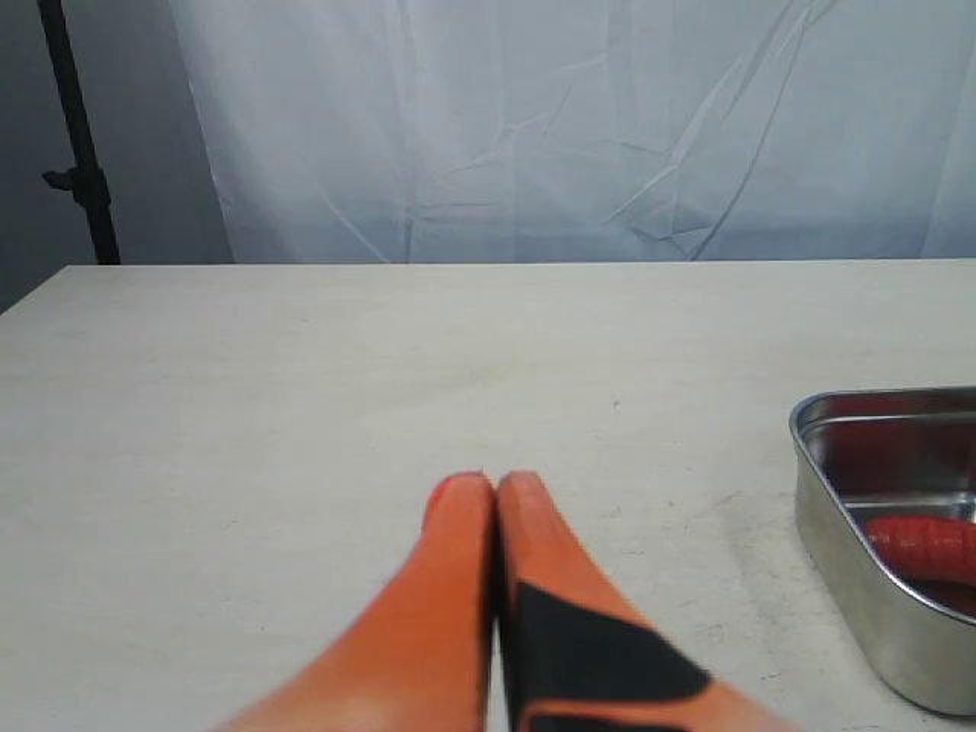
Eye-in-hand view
In this wrist-cam shot, is the red sausage @ (923, 548) on the left or the right side of the fingers? Right
As seen by the hand camera, should the hand move up or down to line up on the red sausage @ (923, 548)? Down
